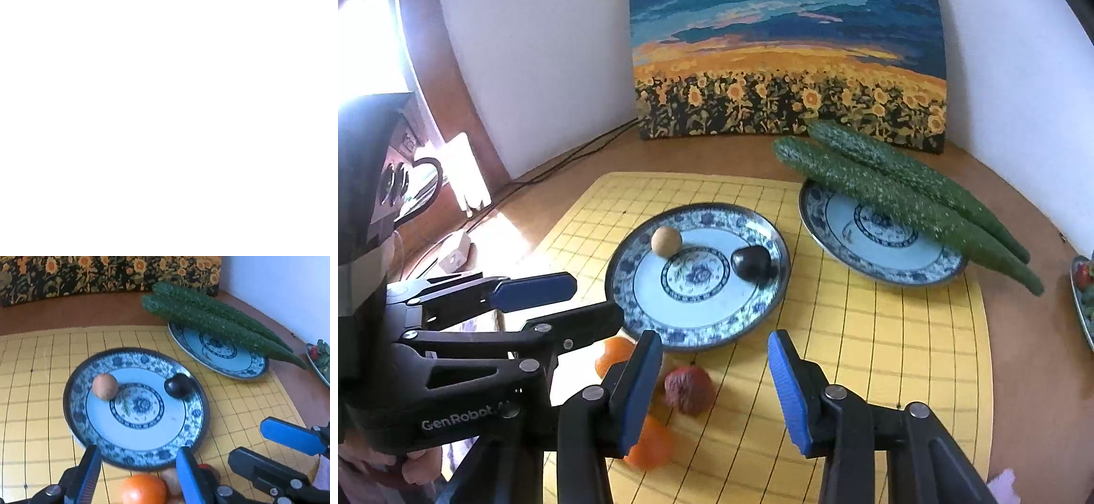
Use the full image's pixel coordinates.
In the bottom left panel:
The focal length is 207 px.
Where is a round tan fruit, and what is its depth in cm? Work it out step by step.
Location: (104, 387)
Edges: (100, 399), (110, 374)
Span in the image = √((110 - 100)² + (399 - 374)²) = 27 px
True span ≈ 2.5 cm
Distance = focal length × true span / span in the image = 207 × 2.5 / 27 = 19.2 cm
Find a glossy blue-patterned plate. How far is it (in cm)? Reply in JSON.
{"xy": [135, 454], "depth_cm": 17.8}
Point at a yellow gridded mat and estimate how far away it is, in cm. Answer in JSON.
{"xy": [10, 420], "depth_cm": 18.1}
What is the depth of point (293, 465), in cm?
19.9
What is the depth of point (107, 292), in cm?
36.6
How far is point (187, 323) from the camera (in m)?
0.27
